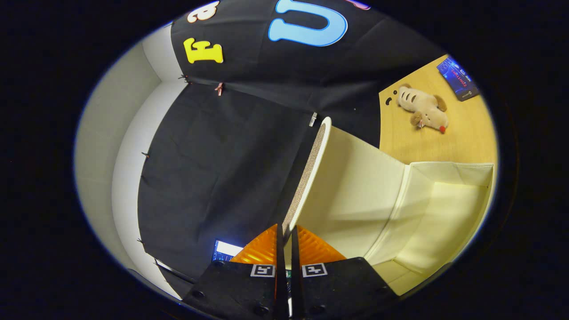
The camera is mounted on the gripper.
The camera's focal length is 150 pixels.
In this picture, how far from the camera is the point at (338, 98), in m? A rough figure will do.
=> Depth: 0.73 metres.
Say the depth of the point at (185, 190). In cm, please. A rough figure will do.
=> It's about 79 centimetres away.
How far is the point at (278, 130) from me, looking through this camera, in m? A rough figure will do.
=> The camera is 0.88 metres from the point at (278, 130).
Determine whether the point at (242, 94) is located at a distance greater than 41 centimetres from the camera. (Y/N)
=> Y.
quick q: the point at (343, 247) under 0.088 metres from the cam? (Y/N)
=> N.
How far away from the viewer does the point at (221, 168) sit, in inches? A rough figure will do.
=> Approximately 33 inches.
